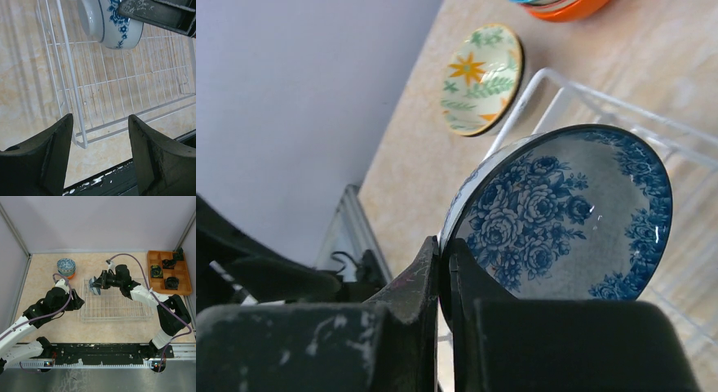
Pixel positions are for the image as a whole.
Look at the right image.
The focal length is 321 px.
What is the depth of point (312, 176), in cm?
70.8
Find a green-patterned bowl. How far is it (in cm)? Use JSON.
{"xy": [481, 77], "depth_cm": 39.4}
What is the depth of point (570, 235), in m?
0.175
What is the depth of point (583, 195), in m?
0.171
